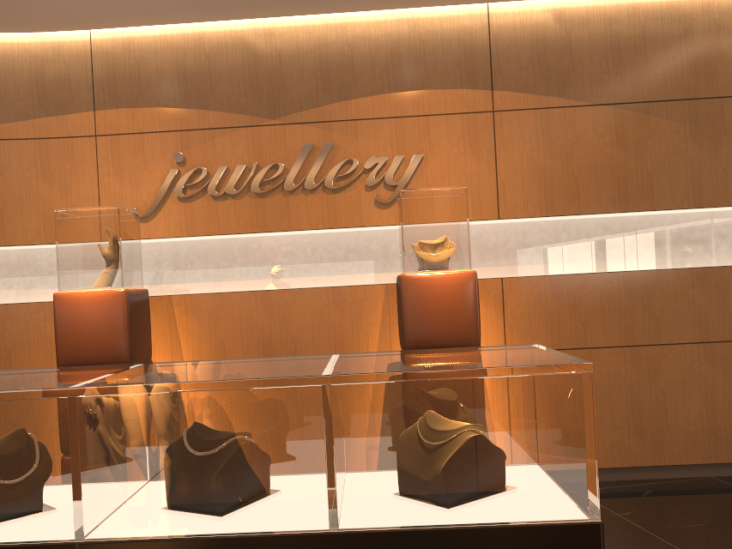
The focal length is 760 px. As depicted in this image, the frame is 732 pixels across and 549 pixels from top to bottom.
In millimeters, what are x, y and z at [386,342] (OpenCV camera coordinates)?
(142, 475, 5286)

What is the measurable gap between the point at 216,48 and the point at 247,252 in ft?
4.74

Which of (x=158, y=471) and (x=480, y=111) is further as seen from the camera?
(x=480, y=111)

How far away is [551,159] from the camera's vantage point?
17.4 feet

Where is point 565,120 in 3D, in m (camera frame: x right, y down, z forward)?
(1.37, -1.06, 5.31)

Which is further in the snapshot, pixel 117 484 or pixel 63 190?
pixel 63 190

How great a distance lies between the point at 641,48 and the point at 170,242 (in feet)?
11.5

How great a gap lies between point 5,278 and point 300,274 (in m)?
2.07

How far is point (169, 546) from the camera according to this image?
1791 mm

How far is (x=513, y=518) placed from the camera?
179 cm

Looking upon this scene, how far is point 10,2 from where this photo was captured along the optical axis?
4.68 m

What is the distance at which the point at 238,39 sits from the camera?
533cm

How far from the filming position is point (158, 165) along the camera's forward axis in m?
5.32

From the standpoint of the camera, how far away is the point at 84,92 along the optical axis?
210 inches

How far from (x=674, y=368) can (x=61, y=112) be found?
182 inches

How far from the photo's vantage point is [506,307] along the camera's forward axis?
17.3 ft

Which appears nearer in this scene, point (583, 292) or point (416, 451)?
point (416, 451)

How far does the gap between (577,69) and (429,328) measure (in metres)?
2.20

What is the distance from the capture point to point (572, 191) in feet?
17.4

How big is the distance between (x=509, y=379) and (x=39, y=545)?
1197mm

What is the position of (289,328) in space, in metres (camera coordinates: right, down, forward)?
(-0.53, 0.37, 5.29)
